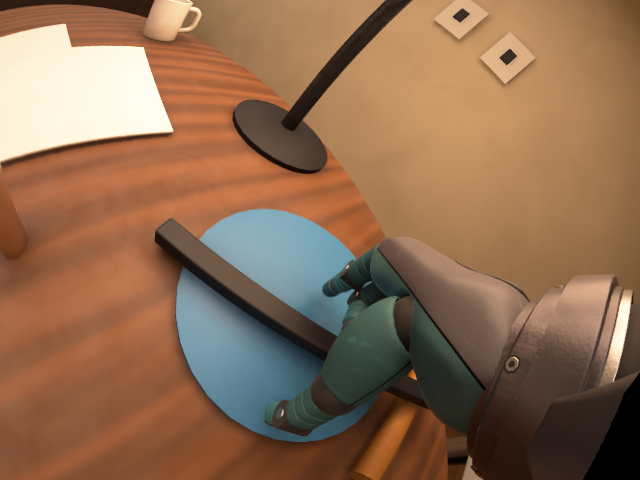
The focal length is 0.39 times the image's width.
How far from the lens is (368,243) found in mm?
328

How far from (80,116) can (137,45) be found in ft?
0.812

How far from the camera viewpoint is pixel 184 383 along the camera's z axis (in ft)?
0.388

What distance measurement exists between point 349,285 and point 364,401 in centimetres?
9.1

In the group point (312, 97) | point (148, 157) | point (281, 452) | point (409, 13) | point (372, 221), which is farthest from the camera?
point (409, 13)

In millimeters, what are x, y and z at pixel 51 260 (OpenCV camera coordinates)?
(-173, 13, 92)

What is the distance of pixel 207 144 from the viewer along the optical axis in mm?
237

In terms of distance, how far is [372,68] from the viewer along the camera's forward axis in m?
1.065

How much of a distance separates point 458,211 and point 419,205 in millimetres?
207

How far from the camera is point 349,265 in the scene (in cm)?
16.3

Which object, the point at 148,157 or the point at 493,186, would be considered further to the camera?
the point at 493,186

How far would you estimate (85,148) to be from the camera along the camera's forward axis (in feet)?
0.452

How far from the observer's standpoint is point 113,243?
0.130 meters

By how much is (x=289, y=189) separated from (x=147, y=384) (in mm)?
239

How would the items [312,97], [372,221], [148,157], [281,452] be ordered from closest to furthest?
[281,452], [148,157], [312,97], [372,221]

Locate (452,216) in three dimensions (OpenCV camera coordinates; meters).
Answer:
(0.663, -0.118, 1.119)

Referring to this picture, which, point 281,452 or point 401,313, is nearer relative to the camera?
point 401,313

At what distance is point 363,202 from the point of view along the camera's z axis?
38.3 cm

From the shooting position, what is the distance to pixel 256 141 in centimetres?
27.8

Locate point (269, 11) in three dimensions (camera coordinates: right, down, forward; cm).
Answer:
(-35.7, -161.4, 120.3)

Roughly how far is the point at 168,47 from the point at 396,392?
0.594m

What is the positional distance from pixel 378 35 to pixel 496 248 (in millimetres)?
1259

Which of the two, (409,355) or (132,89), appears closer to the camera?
(409,355)
